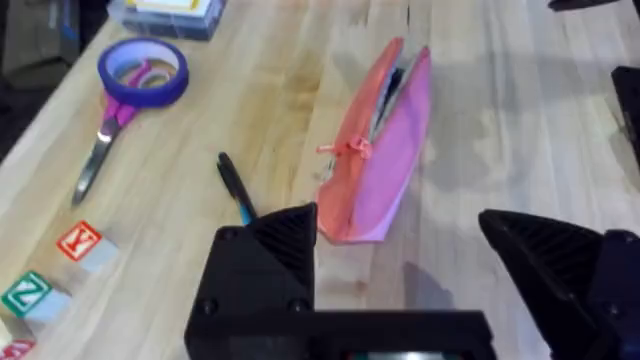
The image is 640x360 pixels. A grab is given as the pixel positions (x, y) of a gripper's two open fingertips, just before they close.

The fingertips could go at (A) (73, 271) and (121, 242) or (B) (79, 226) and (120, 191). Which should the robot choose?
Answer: A

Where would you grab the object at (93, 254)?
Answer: [[91, 284], [93, 217]]

